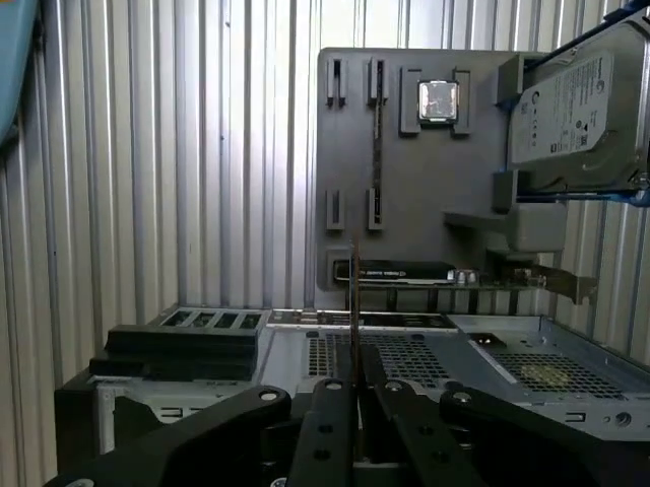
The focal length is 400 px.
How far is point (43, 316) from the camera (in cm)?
37.1
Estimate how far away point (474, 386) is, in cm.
23.2
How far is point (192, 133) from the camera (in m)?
0.356
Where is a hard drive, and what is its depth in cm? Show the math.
Pixel: (579, 121)
Opposite edges: (577, 191), (579, 43)
Size in the image = sqrt((579 - 577)**2 + (191 - 43)**2) = 148 px
Actual size ~ 9.7 cm
Depth = focal length * actual size / size in the image = 400 * 9.7 / 148 = 26.2 cm
